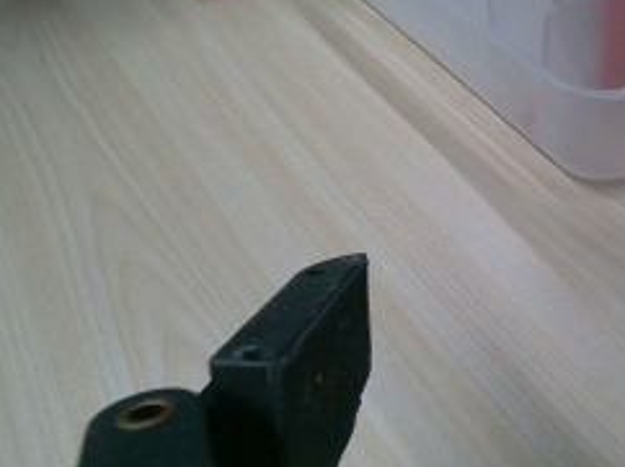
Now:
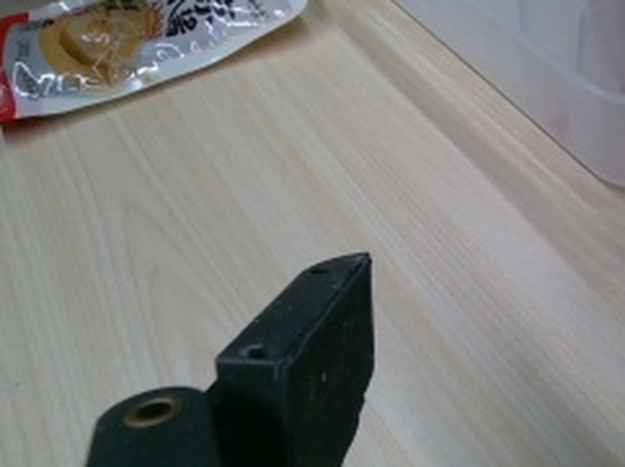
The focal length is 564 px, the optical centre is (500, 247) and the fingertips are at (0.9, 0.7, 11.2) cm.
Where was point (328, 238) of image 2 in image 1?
[301, 229]
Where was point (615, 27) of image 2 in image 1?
[579, 24]
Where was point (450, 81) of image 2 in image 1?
[421, 78]
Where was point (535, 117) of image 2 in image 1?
[504, 112]
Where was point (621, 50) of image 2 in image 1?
[584, 46]
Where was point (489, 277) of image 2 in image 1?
[460, 265]
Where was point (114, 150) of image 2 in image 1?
[79, 141]
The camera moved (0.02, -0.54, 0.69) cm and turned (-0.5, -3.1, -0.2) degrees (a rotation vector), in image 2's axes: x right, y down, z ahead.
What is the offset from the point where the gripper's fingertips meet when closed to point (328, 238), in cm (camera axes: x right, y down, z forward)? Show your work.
Same point in image 1: (301, 229)
Lens distortion: small
Corrected for the turn = (301, 229) rotated by (0.5, 3.1, 0.2) degrees = (335, 224)
Shift in y = 224 - 238 = -14 px
Pixels from centre = 224 - 247 = -23 px
Depth = (focal length * move down - pixels from centre * move ahead) / shift = (564 * (-0.54) - (-23) * 0.69) / (-14) = (-304.56 - (-15.87)) / (-14) = -288.69 / (-14) = 20.6 cm
Right of the camera = (x - centre x) * depth / focal length = (328 - 500) * 20.6 / 564 = -6.3 cm
Down from the camera = (y - centre y) * depth / focal length = (238 - 247) * 20.6 / 564 = -0.3 cm
From the fingertips = (right, down, depth) - fingertips = (-6.3, -0.3, 20.6) - (0.9, 0.7, 11.2) = (-7.2, -1.0, 9.4) cm
Would the fingertips close on that exact spot? no
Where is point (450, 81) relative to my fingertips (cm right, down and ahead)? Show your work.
Same point in image 1: (421, 78)
Lens distortion: small
Corrected for the turn = (421, 78) rotated by (0.5, 3.1, 0.2) degrees = (452, 73)
Shift in y = 73 - 81 = -8 px, too small to triangulate
Estimated depth ~ 24.3 cm
Right of the camera = (x - centre x) * depth / focal length = (450 - 500) * 24.3 / 564 = -2.2 cm
Down from the camera = (y - centre y) * depth / focal length = (81 - 247) * 24.3 / 564 = -7.2 cm
From the fingertips = (right, down, depth) - fingertips = (-2.2, -7.2, 24.3) - (0.9, 0.7, 11.2) = (-3.1, -7.9, 13.1) cm
Would the fingertips close on that exact spot? no
